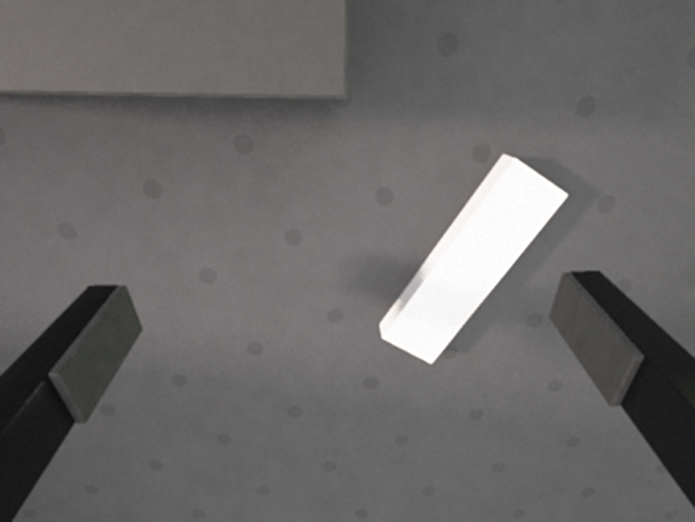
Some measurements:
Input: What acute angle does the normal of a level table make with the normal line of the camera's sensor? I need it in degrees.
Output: 22°
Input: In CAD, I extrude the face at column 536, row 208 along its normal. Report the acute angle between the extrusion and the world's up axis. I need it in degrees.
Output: 0°
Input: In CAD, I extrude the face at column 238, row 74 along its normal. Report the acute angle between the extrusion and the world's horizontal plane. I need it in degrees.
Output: 90°
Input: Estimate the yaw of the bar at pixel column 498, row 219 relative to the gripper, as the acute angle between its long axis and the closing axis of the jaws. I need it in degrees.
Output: 57°
